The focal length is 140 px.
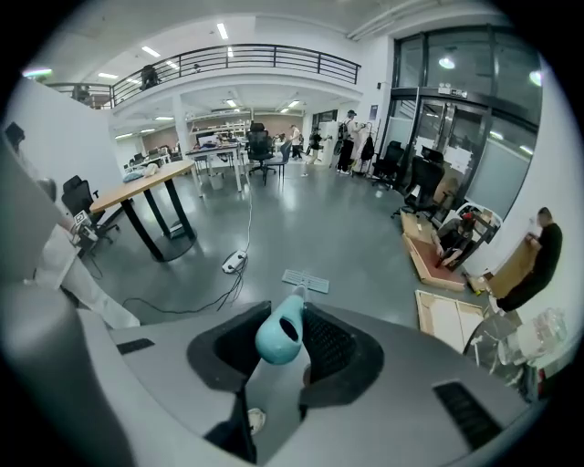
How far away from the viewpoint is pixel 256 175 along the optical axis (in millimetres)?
2832

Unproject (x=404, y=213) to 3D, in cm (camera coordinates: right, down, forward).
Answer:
(174.0, -29.2, 178.2)

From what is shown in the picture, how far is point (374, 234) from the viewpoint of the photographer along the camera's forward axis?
1.566 m

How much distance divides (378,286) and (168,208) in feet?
9.773

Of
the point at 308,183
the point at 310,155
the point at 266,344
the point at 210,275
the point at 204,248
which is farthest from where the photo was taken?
the point at 310,155

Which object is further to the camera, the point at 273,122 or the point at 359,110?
the point at 273,122

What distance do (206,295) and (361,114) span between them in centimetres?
506.1

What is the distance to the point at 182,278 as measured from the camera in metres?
0.940

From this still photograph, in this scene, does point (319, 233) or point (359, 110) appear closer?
point (319, 233)

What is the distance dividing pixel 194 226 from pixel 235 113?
3.252m

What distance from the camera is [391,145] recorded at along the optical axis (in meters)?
2.724

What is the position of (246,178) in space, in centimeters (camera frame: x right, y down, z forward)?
(-93.4, -111.7, 264.5)

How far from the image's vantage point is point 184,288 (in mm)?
879

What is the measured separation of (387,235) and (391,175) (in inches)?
105.91

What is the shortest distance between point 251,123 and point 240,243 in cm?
269.0

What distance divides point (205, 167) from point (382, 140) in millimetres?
4929

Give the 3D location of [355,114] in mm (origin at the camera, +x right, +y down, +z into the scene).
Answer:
(1496, -2810, 2506)

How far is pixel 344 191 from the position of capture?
2492 mm

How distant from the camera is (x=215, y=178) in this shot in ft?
7.057

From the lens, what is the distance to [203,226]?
1457mm

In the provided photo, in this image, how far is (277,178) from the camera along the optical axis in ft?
9.029

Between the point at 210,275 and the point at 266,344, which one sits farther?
the point at 210,275

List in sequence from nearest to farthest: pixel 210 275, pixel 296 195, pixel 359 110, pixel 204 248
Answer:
pixel 210 275 → pixel 204 248 → pixel 296 195 → pixel 359 110
